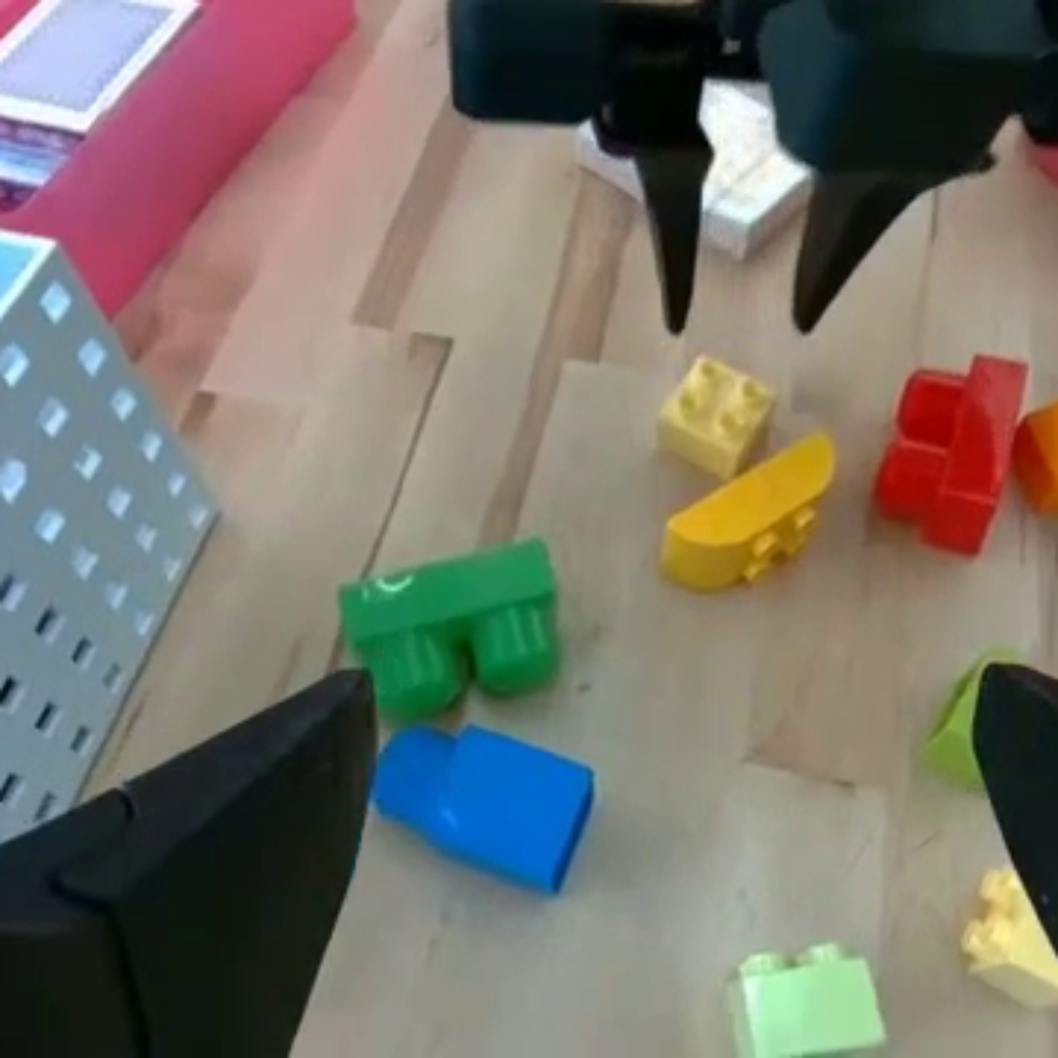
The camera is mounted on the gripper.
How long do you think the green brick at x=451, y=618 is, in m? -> 0.059 meters
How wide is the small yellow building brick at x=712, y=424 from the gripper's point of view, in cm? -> 3.5 centimeters
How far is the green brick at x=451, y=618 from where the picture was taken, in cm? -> 27.9 centimeters
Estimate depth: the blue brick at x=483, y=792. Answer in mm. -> 253 millimeters
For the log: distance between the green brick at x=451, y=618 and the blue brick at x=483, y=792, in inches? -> 2.1 inches
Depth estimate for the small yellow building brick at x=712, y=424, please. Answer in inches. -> 13.0 inches
